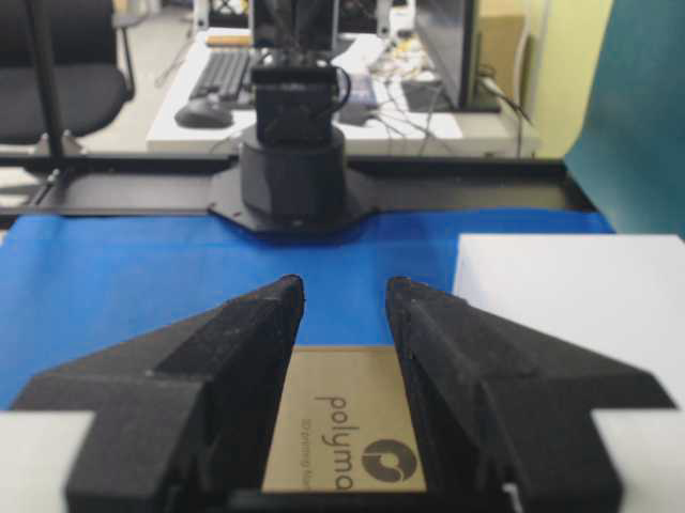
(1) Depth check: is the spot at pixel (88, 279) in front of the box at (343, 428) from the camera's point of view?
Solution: No.
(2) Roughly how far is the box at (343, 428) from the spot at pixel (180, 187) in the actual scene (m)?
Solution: 0.314
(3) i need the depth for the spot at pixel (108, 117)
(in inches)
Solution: 59.9
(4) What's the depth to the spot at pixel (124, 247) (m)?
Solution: 0.482
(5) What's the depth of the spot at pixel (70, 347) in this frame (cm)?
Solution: 38.3
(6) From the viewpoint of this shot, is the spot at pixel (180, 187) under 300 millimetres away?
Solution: No.
